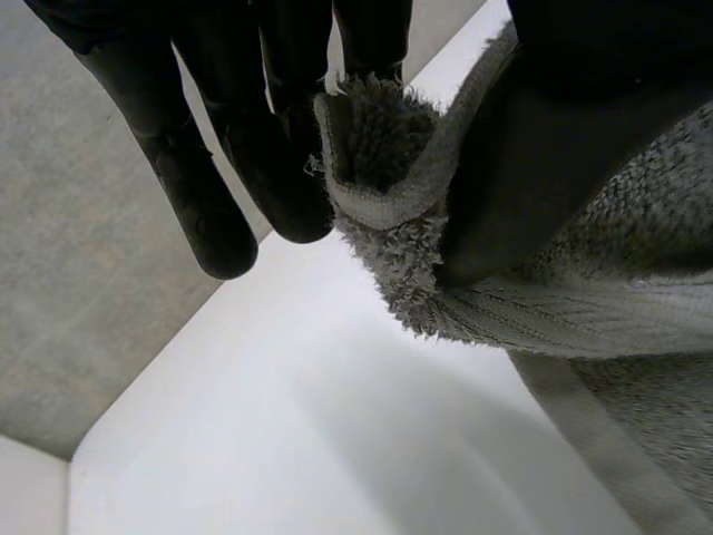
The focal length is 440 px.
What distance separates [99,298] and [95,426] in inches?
7.40

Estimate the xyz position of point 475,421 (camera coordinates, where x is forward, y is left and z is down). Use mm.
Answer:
(290, -78, 100)

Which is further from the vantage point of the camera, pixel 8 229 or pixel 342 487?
pixel 8 229

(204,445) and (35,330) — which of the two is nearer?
(204,445)

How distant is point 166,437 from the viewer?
488mm

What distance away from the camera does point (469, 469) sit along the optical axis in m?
0.27

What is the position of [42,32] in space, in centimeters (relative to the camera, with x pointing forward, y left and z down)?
(49.2, 35.7, -27.1)

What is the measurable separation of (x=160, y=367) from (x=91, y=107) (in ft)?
1.15

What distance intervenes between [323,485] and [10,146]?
51.5 centimetres

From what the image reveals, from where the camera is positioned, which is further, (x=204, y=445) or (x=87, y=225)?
(x=87, y=225)

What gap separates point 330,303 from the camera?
0.48 metres

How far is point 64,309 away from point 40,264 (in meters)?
0.07

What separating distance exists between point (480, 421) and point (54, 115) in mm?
573

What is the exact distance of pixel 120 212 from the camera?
0.58 meters

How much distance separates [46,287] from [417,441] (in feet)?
1.69

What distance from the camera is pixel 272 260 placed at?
625 mm

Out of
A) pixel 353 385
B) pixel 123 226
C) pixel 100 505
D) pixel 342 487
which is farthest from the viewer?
pixel 123 226

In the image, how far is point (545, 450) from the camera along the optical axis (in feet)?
0.83

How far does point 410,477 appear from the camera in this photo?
289 mm

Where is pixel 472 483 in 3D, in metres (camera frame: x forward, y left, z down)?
(0.264, -0.070, 0.129)

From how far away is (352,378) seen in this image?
0.38 metres

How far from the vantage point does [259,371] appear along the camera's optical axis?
467 mm

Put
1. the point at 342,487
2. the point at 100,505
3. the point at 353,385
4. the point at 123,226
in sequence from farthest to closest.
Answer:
the point at 123,226
the point at 100,505
the point at 353,385
the point at 342,487
